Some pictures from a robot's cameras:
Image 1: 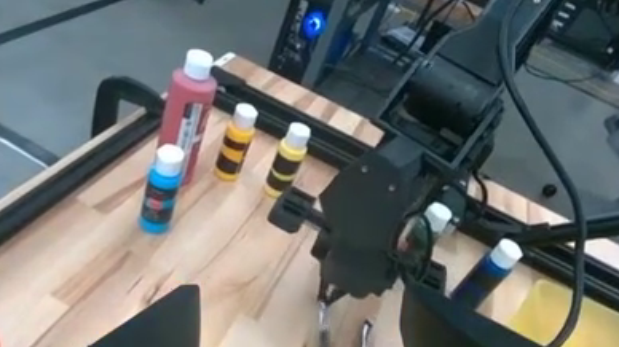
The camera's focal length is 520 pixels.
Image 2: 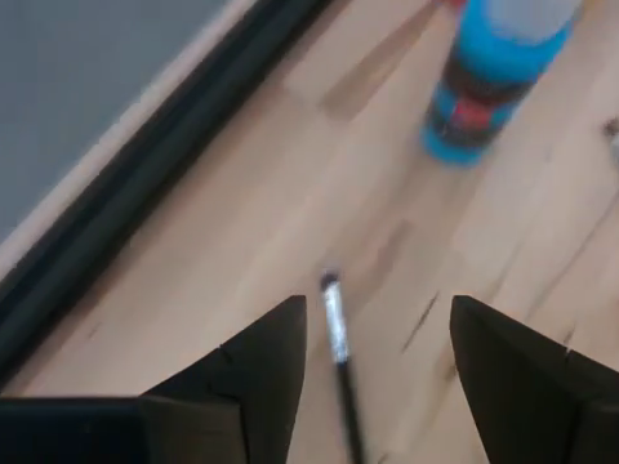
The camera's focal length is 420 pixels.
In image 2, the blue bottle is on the right.
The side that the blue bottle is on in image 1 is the left.
